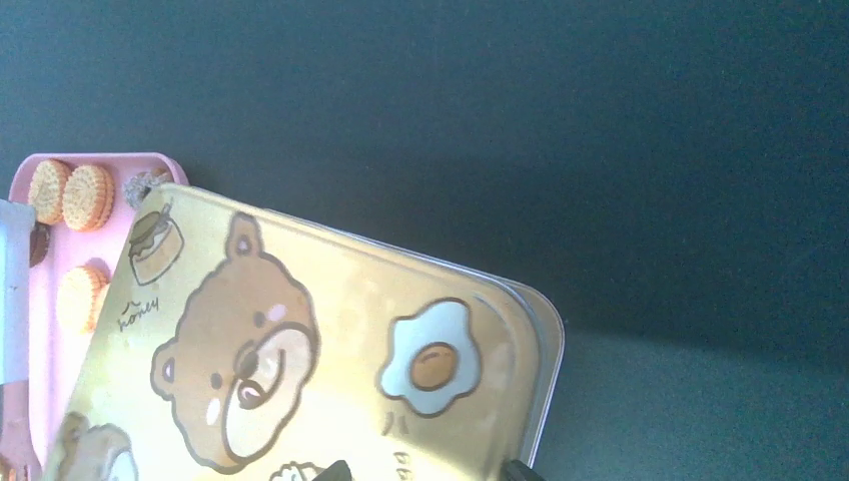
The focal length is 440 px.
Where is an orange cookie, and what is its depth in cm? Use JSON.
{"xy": [89, 189], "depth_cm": 29.5}
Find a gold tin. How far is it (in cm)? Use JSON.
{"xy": [301, 348], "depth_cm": 14.1}
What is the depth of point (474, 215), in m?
0.179
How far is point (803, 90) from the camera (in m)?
0.133
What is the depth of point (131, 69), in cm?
30.9
